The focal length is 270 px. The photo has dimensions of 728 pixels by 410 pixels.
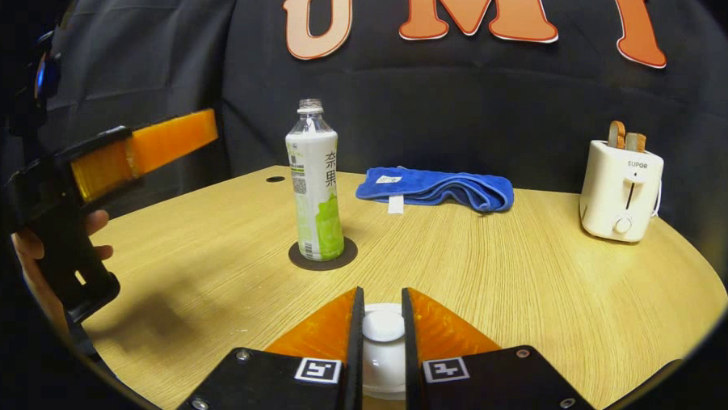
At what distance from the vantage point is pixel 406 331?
0.349 feet

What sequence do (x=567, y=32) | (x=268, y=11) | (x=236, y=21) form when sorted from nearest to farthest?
1. (x=567, y=32)
2. (x=268, y=11)
3. (x=236, y=21)

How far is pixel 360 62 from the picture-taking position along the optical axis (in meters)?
0.543

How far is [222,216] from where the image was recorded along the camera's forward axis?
46.7cm

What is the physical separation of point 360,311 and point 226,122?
1.052 m

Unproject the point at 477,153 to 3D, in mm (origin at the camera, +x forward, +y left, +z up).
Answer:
(517, -252, 126)

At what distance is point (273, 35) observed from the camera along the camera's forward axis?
637 mm

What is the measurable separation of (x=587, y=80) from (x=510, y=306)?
0.495 metres

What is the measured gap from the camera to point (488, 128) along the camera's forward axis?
0.478 m

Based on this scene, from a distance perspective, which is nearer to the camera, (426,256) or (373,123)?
(426,256)

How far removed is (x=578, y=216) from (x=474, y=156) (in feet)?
0.902

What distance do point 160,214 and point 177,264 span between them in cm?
28.9

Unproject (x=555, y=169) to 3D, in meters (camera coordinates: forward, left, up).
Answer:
(0.436, -0.410, 0.076)

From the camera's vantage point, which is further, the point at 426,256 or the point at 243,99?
the point at 243,99

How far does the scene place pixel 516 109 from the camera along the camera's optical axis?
0.425 m

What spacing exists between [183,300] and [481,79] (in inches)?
25.87

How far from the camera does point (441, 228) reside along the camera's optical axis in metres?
0.379

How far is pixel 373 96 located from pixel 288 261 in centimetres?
47.4

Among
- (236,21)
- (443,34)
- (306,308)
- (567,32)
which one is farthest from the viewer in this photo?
(236,21)

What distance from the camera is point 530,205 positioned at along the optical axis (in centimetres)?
42.1

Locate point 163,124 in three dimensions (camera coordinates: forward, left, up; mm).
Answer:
(137, 149, 60)

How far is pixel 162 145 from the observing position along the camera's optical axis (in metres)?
0.141

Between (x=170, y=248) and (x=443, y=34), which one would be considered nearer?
(x=170, y=248)
